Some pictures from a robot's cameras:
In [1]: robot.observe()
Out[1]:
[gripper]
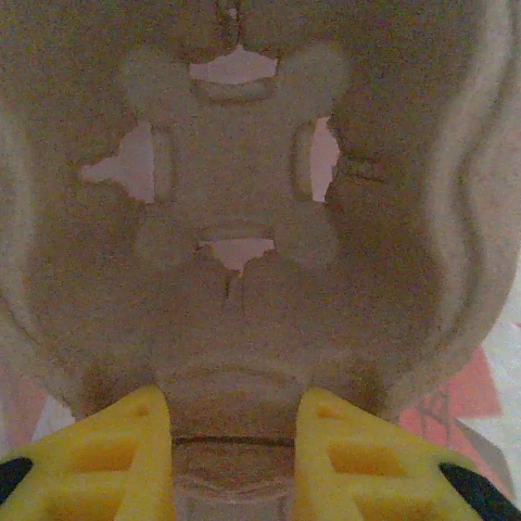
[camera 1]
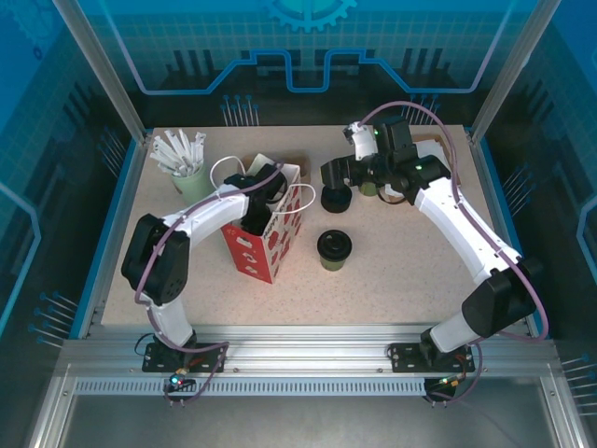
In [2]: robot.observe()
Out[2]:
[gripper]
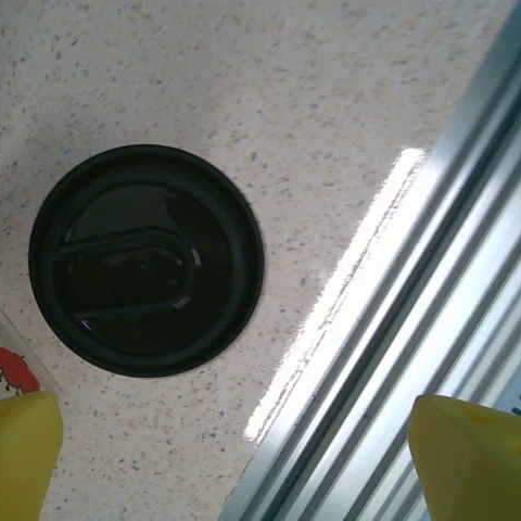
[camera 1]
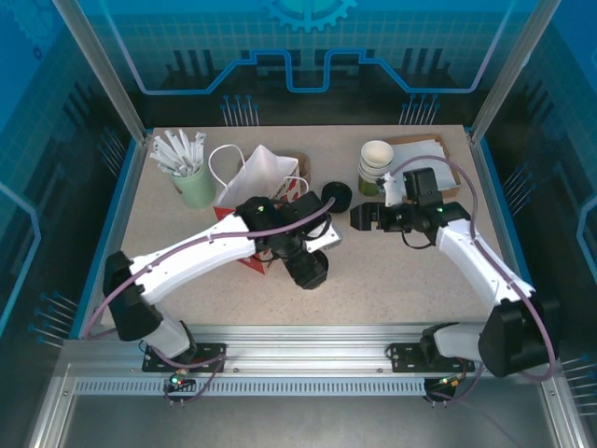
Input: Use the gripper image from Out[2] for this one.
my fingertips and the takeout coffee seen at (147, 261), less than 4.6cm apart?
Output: no
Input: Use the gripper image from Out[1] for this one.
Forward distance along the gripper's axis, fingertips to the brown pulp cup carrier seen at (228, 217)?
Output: 4.2cm
